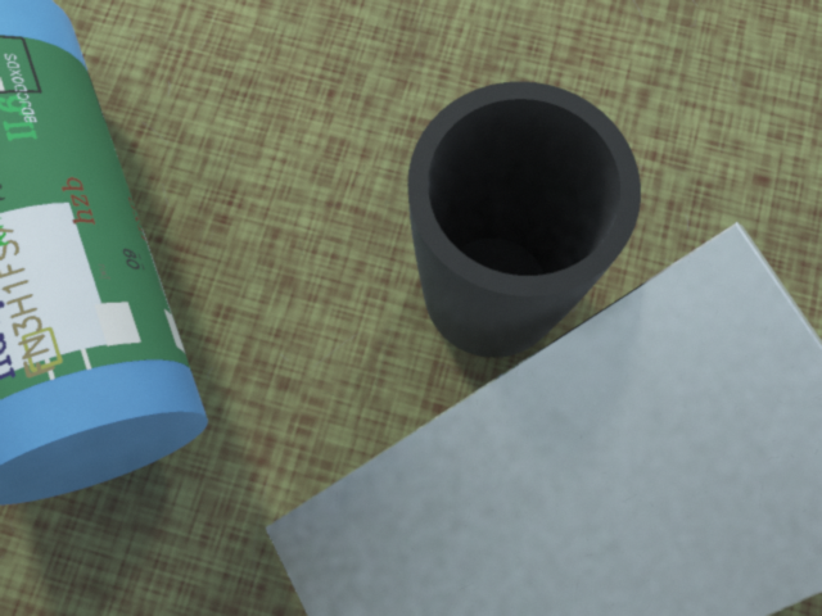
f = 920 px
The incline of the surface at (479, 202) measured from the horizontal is 86°.
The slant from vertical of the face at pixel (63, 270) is 64°.
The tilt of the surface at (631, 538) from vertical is 58°.
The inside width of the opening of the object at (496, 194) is 0.05 m.
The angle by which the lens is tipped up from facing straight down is 17°.
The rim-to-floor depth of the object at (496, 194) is 0.08 m.
